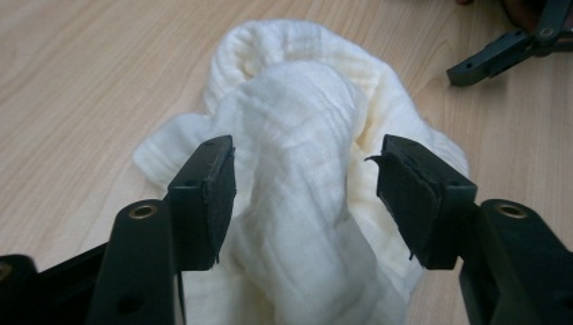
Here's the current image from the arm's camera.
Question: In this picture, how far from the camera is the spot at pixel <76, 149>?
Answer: 14.8 cm

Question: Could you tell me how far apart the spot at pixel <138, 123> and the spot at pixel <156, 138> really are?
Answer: 2.2 cm

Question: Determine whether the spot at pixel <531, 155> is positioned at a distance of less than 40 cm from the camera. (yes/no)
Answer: Yes

